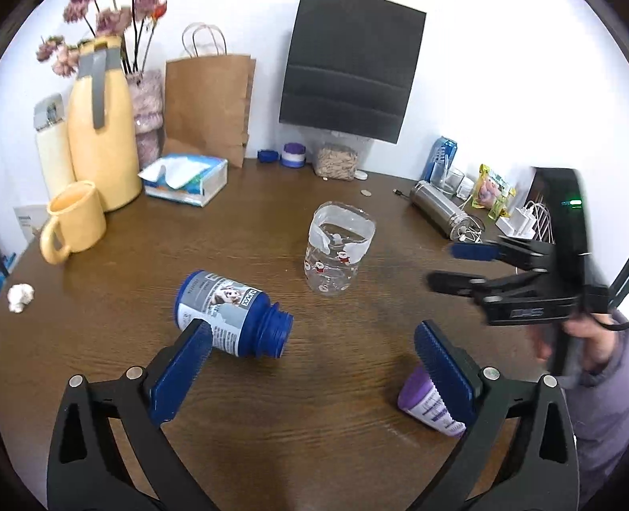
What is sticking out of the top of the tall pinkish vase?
Flowers are sticking out of the vase.
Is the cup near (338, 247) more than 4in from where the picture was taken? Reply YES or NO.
YES
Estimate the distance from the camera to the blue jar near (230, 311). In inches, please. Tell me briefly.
About 7.0in.
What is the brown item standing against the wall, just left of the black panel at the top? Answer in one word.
Bag
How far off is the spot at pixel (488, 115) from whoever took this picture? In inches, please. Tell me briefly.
About 21.3in.
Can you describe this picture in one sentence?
Black grippers with blue pads reach over a dark wooden table scattered with bottles, drinkware, a paper bag and other household items, while a person's hand shows at the right.
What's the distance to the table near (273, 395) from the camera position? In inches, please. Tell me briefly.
7.5in or so.
